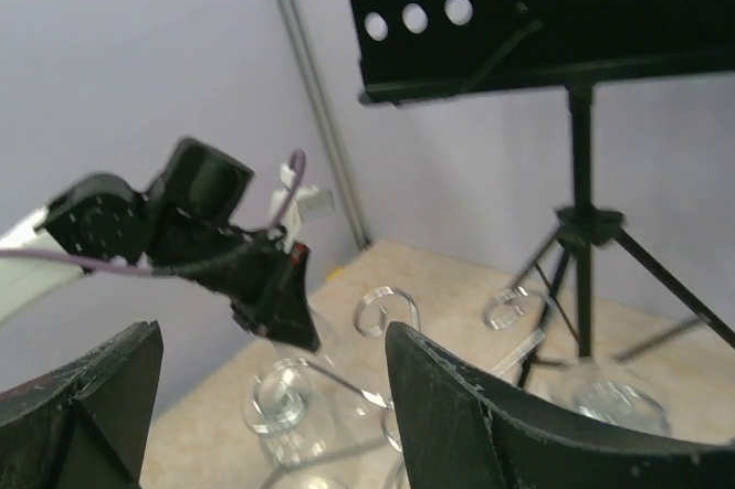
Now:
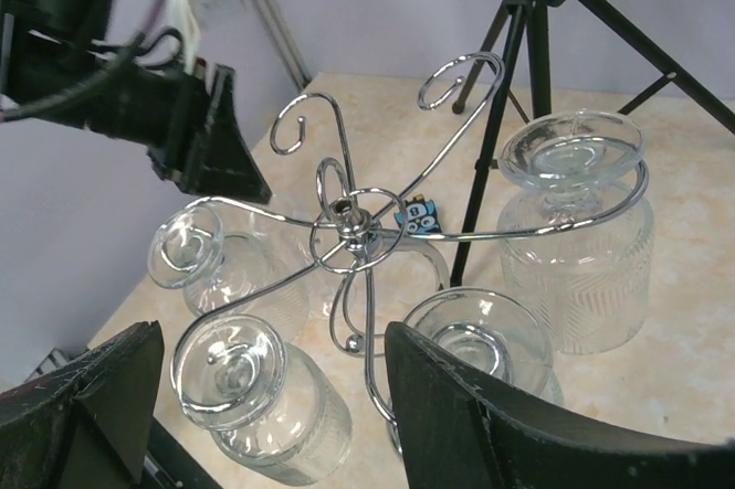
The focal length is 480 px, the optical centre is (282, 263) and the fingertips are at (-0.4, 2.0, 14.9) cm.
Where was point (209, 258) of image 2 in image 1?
[295, 416]
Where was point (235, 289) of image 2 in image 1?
[308, 446]
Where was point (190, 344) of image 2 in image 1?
out of view
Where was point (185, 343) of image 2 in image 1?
out of view
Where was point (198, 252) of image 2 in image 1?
[285, 407]
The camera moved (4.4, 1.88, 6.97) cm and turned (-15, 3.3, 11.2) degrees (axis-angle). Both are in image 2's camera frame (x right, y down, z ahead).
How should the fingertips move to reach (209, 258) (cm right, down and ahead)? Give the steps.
Match in image 1: (295, 416)
Lens distortion: small
With the camera's turn undone = (295, 416) rotated by (15, -3.3, -11.2) degrees = (284, 284)
Disparity in x = 284 - 209 = 75 px
Pixels from centre = 284 - 282 = 2 px
Depth = (focal length * move right - pixels from centre * move ahead) / disparity = (480 * 4.4 - 2 * 6.97) / 75 = (2112 - 13.94) / 75 = 2098.06 / 75 = 28.0 cm
Right of the camera = (x - centre x) * depth / focal length = (209 - 282) * 28.0 / 480 = -4.3 cm
Down from the camera = (y - centre y) * depth / focal length = (258 - 263) * 28.0 / 480 = -0.3 cm
From the fingertips = (right, down, depth) - fingertips = (-4.3, -0.3, 28.0) - (-0.4, 2.0, 14.9) = (-3.9, -2.3, 13.1) cm
Between the fingers? no
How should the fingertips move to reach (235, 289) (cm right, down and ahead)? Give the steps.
Match in image 1: (308, 446)
Lens distortion: small
With the camera's turn undone = (308, 446) rotated by (15, -3.3, -11.2) degrees = (301, 307)
Disparity in x = 301 - 235 = 66 px
Pixels from centre = 301 - 282 = 19 px
Depth = (focal length * move right - pixels from centre * move ahead) / disparity = (480 * 4.4 - 19 * 6.97) / 66 = (2112 - 132.43) / 66 = 1979.57 / 66 = 30.0 cm
Right of the camera = (x - centre x) * depth / focal length = (235 - 282) * 30.0 / 480 = -2.9 cm
Down from the camera = (y - centre y) * depth / focal length = (289 - 263) * 30.0 / 480 = 1.6 cm
From the fingertips = (right, down, depth) - fingertips = (-2.9, 1.6, 30.0) - (-0.4, 2.0, 14.9) = (-2.5, -0.4, 15.1) cm
Between the fingers? no
